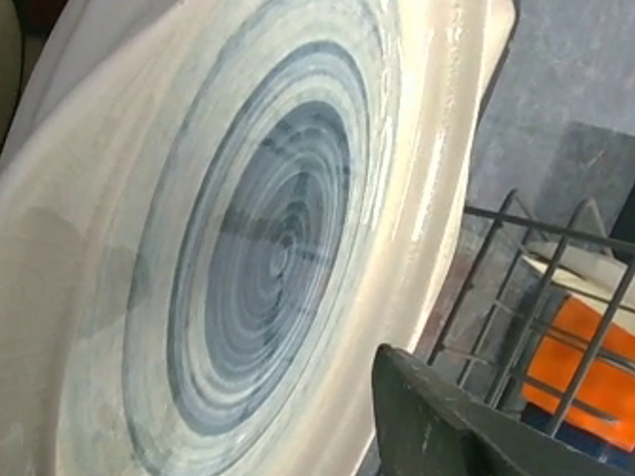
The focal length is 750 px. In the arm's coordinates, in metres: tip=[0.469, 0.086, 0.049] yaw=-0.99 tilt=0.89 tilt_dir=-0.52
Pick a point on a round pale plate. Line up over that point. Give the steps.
Round pale plate: at (222, 213)
Where the gripper would land: (167, 350)
Offset right in the picture ≈ 0.020 m
Offset up in the picture ≈ 0.024 m
Picture right, in the arm's axes = (cos(yaw), sin(yaw)) = (cos(-0.99), sin(-0.99)) = (0.549, -0.836)
Picture up, in the arm's axes = (-sin(yaw), cos(yaw)) = (0.836, 0.549)
Move = offset right * picture right + offset up * picture up = 0.020 * (0.549, -0.836) + 0.024 * (0.836, 0.549) = (0.031, -0.004) m
New position = tip + move = (0.469, 0.086) + (0.031, -0.004) = (0.500, 0.082) m
Length of the move = sqrt(0.031^2 + (-0.004)^2) = 0.031 m
Already lined up (within 0.02 m)? 0.031 >= 0.02, so no
